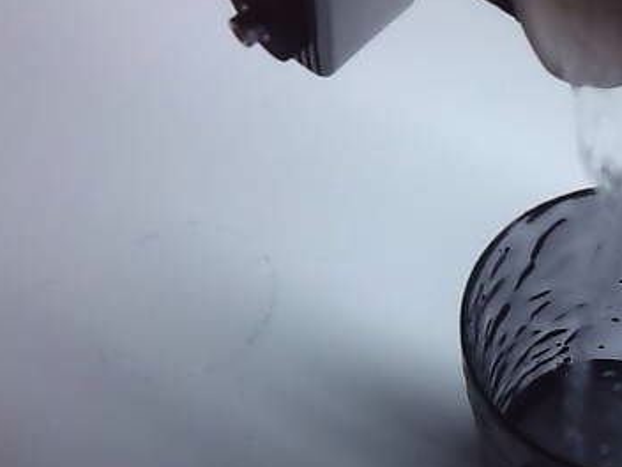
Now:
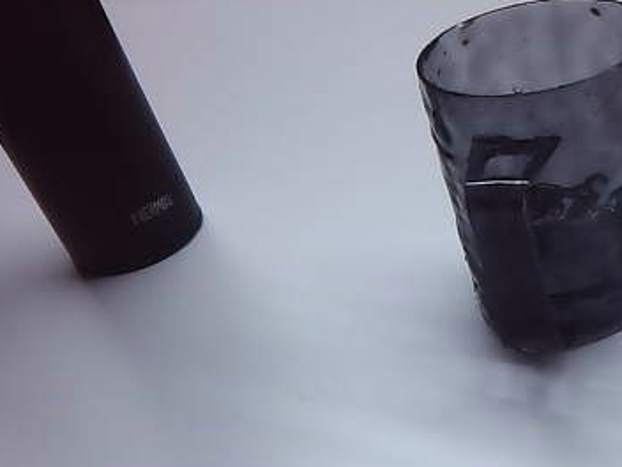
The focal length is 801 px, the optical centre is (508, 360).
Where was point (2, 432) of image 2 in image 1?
out of view
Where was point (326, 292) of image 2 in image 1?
[312, 404]
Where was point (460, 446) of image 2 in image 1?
out of view
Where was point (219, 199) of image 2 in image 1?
[196, 175]
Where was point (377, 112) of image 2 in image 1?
[413, 59]
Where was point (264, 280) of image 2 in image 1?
[238, 356]
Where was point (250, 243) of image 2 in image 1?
[227, 277]
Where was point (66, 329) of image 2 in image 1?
out of view
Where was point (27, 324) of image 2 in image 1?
out of view
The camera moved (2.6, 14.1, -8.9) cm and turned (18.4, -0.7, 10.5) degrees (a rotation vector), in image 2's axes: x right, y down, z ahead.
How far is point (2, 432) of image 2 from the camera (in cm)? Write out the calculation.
Same point in image 1: out of view, so can't triangulate
Depth by eye ≈ 31.0 cm
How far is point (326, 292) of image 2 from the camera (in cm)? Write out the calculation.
Same point in image 1: (312, 404)
Lens distortion: small
Corrected for the turn = (312, 404) rotated by (-18.4, 0.7, -10.5) degrees = (344, 713)
Parallax in y = 713 - 292 = 421 px
Pixels from centre = 713 - 360 = 353 px
Depth = (focal length × move down - pixels from centre × move ahead) / parallax = (801 × 14.1 - 353 × (-8.9)) / 421 = (11294.1 - (-3141.7)) / 421 = 14435.8 / 421 = 34.3 cm
